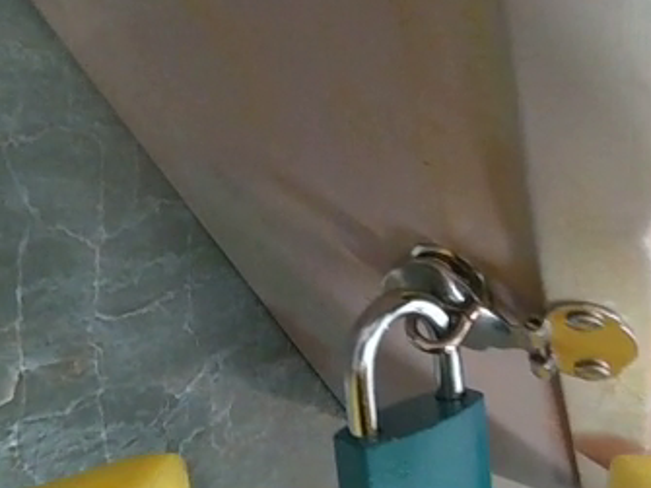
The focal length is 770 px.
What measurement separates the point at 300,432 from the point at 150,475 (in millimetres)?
116

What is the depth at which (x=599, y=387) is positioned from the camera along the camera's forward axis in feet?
0.371

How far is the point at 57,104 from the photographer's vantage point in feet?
0.375

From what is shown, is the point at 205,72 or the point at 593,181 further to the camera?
the point at 205,72

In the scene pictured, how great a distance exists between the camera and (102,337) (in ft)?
0.436

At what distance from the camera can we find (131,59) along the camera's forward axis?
0.350 ft

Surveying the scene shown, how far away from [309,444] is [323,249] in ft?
0.309

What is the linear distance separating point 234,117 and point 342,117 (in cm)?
2.1

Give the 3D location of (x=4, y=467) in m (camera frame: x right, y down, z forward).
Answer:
(-0.049, 0.034, 0.122)

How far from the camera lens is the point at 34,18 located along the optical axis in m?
0.108

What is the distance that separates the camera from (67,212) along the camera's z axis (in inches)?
4.74

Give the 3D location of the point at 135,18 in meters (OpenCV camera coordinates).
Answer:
(-0.024, -0.029, 0.097)

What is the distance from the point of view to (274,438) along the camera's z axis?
189 millimetres

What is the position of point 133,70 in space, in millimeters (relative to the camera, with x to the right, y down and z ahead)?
(-27, -25, 109)

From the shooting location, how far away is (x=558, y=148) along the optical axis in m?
0.075

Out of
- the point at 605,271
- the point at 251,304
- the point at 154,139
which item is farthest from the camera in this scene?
the point at 251,304

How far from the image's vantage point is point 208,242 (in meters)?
0.151

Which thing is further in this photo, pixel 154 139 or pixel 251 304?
pixel 251 304

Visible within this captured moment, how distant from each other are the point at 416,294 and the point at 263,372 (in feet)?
0.273

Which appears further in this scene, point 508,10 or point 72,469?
point 72,469

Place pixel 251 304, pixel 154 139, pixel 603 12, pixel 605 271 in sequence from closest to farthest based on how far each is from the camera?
pixel 603 12, pixel 605 271, pixel 154 139, pixel 251 304

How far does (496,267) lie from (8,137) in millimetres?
69

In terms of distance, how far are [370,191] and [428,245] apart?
0.011 meters
